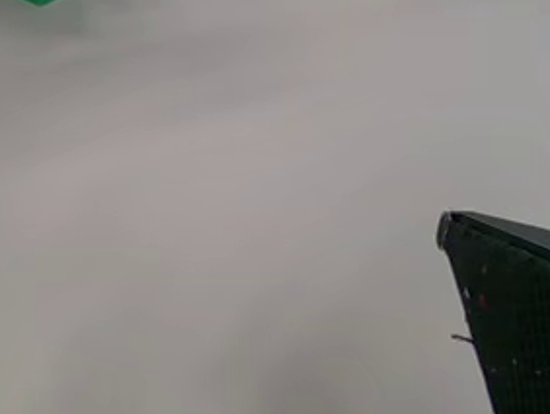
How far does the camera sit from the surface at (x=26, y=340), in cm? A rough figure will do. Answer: 21 centimeters
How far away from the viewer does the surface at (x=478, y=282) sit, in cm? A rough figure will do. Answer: 10 centimeters
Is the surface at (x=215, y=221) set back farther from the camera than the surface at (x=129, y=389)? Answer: yes
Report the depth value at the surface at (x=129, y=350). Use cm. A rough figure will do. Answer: 21 centimeters
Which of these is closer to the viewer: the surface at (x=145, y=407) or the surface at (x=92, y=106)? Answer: the surface at (x=145, y=407)
